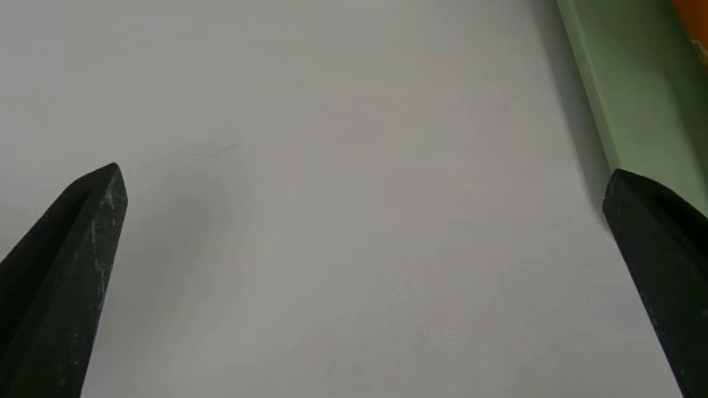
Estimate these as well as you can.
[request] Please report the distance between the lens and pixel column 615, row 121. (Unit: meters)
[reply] 0.279 meters
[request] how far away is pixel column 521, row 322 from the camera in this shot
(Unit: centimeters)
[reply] 25.8 centimeters
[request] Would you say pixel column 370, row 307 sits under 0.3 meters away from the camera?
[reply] yes
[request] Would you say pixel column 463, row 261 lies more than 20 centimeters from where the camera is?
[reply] yes
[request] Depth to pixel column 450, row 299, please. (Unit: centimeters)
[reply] 25.4 centimeters
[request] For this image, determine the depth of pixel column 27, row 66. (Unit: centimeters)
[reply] 23.8 centimeters
